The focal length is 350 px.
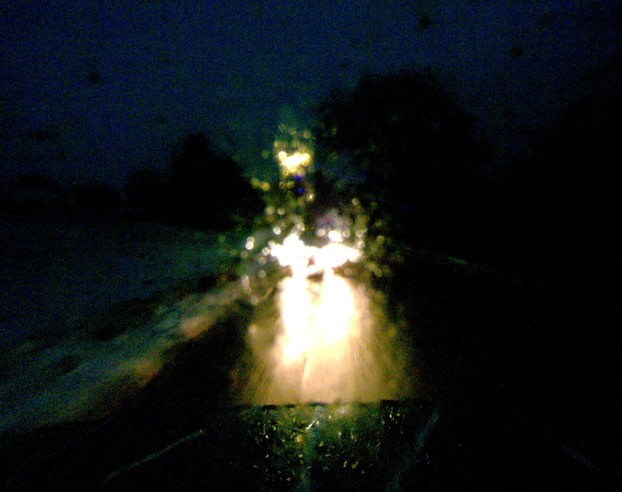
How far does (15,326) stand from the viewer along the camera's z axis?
21.6ft

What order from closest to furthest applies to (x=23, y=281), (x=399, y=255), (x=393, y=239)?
(x=23, y=281) → (x=399, y=255) → (x=393, y=239)

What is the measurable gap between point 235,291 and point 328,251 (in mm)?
3439

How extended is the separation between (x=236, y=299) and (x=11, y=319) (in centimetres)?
417

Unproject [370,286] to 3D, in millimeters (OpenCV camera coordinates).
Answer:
(1564, 1032, 9121)

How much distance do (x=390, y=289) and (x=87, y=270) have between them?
424 inches

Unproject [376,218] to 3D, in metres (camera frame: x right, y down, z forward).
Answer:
(9.30, -3.91, 48.97)

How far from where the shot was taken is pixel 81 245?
21.5 m

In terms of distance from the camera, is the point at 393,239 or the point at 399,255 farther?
the point at 393,239

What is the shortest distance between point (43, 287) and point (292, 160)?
18249mm

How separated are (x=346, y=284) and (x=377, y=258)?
7495mm

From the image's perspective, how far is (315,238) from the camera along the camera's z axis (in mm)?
12328

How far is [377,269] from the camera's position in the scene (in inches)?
496

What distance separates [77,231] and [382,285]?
108ft

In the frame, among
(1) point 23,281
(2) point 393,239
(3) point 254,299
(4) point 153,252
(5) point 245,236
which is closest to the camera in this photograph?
(3) point 254,299

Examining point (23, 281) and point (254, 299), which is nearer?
point (254, 299)

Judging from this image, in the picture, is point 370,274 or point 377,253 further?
point 377,253

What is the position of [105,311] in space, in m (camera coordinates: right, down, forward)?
(-4.39, 1.39, 7.82)

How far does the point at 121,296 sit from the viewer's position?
31.1 ft

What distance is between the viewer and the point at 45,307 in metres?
7.94

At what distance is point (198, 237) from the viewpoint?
36001 mm

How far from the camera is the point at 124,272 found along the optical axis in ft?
43.6

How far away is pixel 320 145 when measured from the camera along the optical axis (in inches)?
1152
